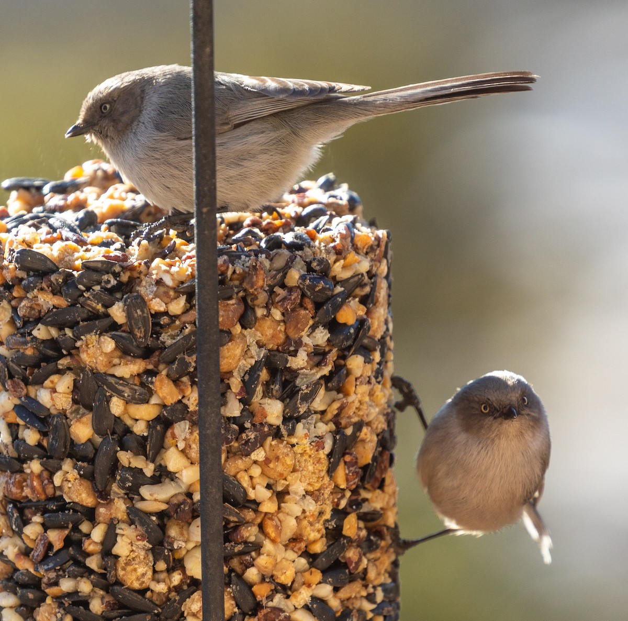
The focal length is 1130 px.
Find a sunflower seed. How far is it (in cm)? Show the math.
Position in the image: (105, 461)
Endpoints: (98, 489), (110, 436)
Size in pixels = √((110 - 98)² + (489 - 436)²) = 54 px
Physical size ≈ 1.1 cm
Distance from the camera = focal length · physical size / size in pixels = 1130 · 1.1 / 54 = 23.0 cm
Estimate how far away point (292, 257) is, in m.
0.243
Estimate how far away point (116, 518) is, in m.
0.236
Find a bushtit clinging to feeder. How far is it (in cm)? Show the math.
Position in the image: (244, 128)
Endpoints: (68, 134), (530, 87)
Size in pixels = √((530 - 68)² + (134 - 87)²) = 464 px
Physical size ≈ 11.9 cm
Distance from the camera = focal length · physical size / size in pixels = 1130 · 11.9 / 464 = 29.0 cm
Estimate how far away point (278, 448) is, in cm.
24.1
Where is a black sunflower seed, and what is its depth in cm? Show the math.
Position in the image: (254, 378)
Endpoints: (244, 404), (264, 350)
Size in pixels = √((264 - 244)² + (404 - 350)²) = 58 px
Physical size ≈ 1.2 cm
Distance from the camera = focal length · physical size / size in pixels = 1130 · 1.2 / 58 = 23.4 cm
